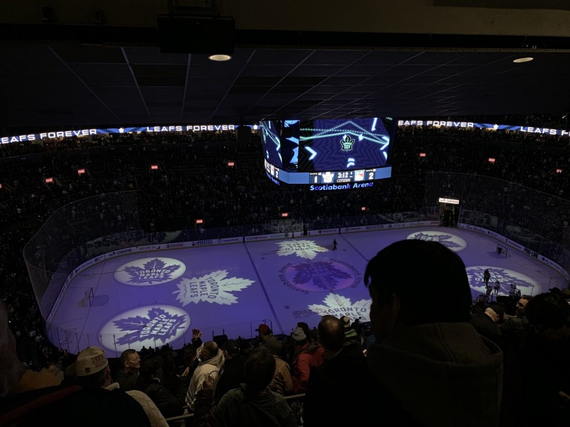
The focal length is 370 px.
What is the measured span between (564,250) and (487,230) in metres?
6.63

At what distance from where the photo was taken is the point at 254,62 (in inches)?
170

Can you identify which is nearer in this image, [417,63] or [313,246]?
[417,63]

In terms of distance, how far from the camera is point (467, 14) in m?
3.61

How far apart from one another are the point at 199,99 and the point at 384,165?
13435mm

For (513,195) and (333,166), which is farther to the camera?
(513,195)

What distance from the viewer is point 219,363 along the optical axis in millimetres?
4750

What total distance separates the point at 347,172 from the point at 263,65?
13704mm

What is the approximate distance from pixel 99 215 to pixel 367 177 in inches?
578

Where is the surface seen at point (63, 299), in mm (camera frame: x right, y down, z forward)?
(-9957, 3873, 16484)

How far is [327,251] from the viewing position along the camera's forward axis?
73.8 feet

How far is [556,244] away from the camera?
19.0 metres

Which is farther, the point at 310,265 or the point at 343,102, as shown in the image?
the point at 310,265

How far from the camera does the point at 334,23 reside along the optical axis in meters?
3.38

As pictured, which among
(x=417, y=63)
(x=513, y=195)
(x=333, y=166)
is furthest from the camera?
(x=513, y=195)

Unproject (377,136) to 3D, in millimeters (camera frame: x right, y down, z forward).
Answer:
(4512, -3762, 17984)

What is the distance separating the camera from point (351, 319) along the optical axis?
14.8 metres

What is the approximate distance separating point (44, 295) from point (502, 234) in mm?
25071

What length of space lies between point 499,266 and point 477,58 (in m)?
18.5

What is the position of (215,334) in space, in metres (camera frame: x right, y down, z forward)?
(-2.52, 4.39, 13.36)

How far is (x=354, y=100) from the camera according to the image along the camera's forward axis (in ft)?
28.0

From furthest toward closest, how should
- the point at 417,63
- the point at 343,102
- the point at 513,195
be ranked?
the point at 513,195 > the point at 343,102 > the point at 417,63

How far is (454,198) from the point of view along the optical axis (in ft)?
86.7
